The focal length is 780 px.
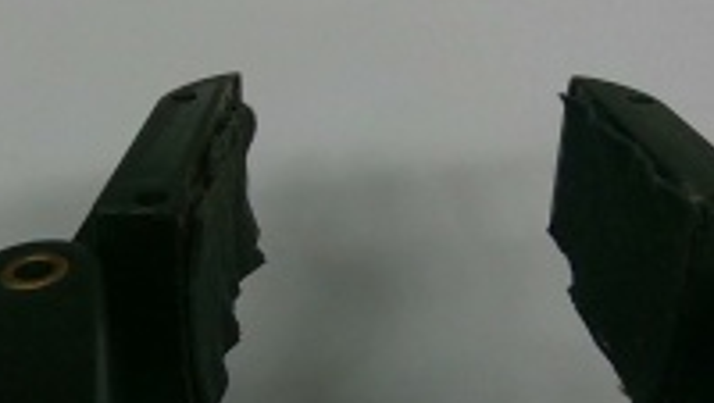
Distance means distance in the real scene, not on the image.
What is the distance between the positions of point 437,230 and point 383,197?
12 millimetres

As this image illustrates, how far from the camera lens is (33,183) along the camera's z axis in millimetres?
146

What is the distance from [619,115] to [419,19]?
8.9 centimetres

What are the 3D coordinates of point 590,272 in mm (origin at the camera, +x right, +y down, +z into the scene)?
(28, 8, 97)

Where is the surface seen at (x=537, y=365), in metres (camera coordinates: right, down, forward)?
(0.031, 0.028, 0.139)

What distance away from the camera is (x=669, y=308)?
0.260 feet

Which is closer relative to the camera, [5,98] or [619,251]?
[619,251]

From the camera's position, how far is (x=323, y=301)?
141 millimetres

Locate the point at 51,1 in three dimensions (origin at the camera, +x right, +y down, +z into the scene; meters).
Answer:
(-0.068, -0.045, 0.166)

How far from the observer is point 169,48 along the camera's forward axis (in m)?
0.163

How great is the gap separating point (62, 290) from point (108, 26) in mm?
112

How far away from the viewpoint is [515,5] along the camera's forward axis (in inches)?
6.96

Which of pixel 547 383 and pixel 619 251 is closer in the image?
pixel 619 251

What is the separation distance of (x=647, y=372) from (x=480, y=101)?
89mm

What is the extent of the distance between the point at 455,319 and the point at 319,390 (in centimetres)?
2.7

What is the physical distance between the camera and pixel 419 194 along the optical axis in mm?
153

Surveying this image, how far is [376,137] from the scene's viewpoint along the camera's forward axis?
157 mm

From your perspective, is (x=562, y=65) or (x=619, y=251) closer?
(x=619, y=251)

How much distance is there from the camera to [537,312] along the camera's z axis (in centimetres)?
14.4

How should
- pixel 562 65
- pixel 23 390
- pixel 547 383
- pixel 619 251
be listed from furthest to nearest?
pixel 562 65
pixel 547 383
pixel 619 251
pixel 23 390

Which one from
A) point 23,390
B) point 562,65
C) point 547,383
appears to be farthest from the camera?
point 562,65

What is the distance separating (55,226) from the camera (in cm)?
14.3
